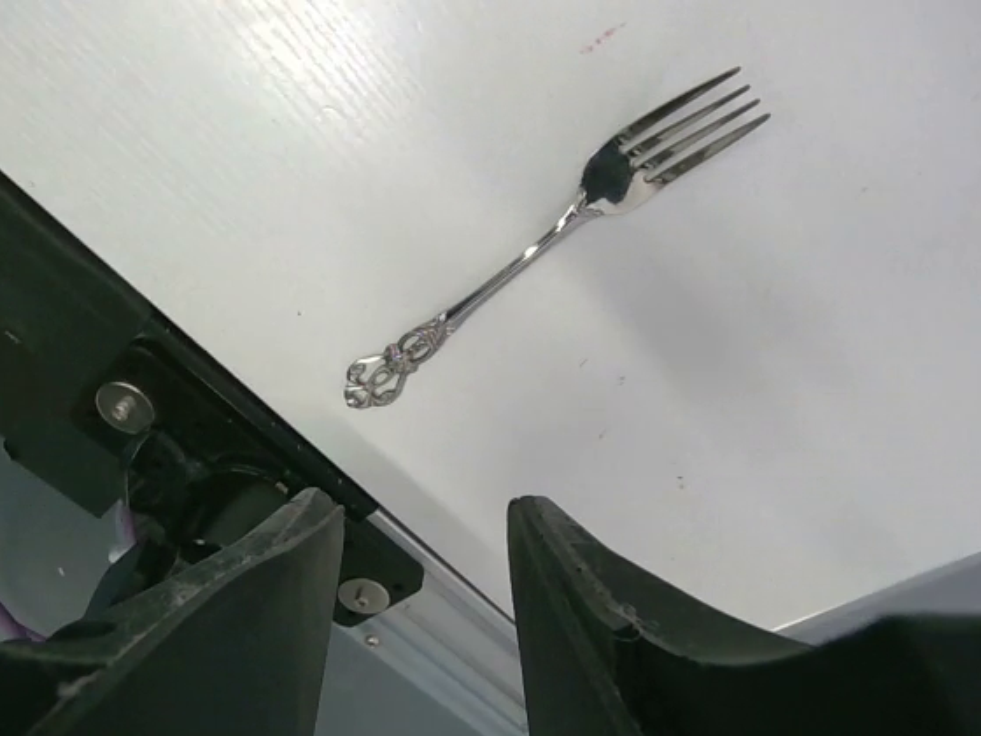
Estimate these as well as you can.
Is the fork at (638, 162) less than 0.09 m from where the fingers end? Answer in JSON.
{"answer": false}
